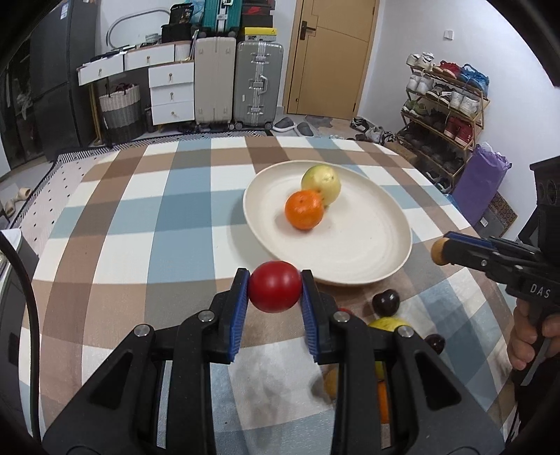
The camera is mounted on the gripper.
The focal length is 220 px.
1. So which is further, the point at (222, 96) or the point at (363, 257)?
point at (222, 96)
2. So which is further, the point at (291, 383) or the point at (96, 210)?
point at (96, 210)
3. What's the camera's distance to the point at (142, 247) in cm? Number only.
21.3
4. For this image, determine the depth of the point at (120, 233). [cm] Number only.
22.1
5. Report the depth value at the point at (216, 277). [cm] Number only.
20.3
